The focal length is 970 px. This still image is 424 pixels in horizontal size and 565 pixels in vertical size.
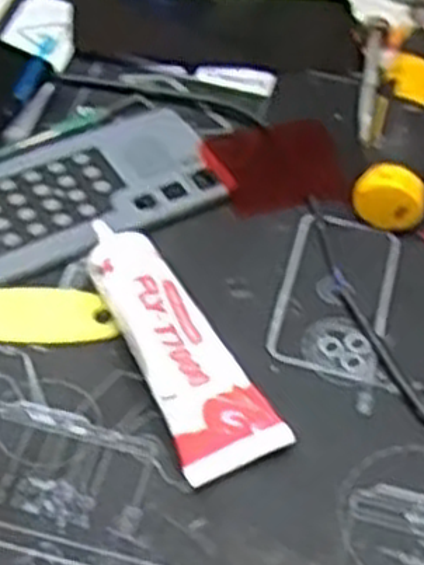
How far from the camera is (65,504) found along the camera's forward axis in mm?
368

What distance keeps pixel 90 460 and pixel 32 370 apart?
0.164 feet

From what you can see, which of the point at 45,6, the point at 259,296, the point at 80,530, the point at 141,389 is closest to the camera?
the point at 80,530

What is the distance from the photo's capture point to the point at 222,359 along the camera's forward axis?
40.2cm

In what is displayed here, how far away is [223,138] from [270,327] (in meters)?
0.121

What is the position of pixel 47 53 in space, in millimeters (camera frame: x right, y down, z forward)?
(-84, -115, 510)

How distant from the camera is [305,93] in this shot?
0.541 m

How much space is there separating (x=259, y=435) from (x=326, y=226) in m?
0.131

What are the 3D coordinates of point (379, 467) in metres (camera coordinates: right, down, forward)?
(0.068, 0.075, 0.389)

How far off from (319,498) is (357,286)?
11.1cm

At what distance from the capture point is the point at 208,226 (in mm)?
470

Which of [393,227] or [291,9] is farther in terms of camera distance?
[291,9]

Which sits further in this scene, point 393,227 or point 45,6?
point 45,6

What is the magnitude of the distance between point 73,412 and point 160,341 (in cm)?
4.6

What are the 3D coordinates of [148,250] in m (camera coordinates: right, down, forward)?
(-0.028, -0.013, 0.422)

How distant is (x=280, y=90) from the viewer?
1.765ft

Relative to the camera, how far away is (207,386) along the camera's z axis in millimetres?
386

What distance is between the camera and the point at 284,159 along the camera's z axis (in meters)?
0.494

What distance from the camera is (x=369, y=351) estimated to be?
16.81 inches

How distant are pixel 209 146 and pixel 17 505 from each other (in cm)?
21.7

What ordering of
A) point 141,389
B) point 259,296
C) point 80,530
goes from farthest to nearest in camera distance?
point 259,296, point 141,389, point 80,530

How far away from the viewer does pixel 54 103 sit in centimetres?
51.2

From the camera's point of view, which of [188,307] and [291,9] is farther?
[291,9]
